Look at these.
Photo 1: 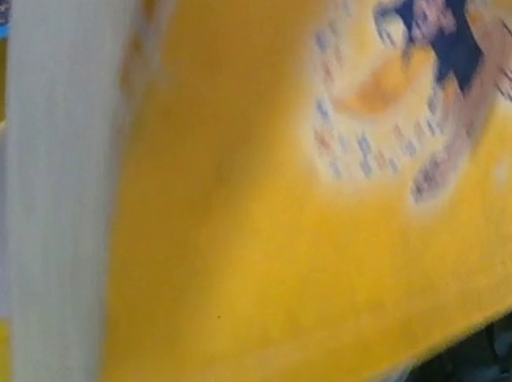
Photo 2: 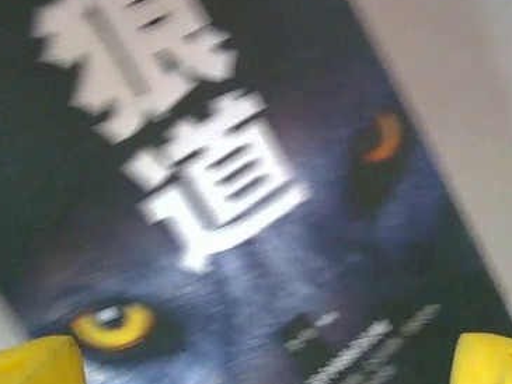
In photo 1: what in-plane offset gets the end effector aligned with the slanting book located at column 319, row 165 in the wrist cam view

right 0.0cm, then up 3.2cm

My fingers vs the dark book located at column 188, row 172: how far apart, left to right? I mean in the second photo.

left 2.4cm

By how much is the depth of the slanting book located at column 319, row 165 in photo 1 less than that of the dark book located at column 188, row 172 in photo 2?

9.8cm

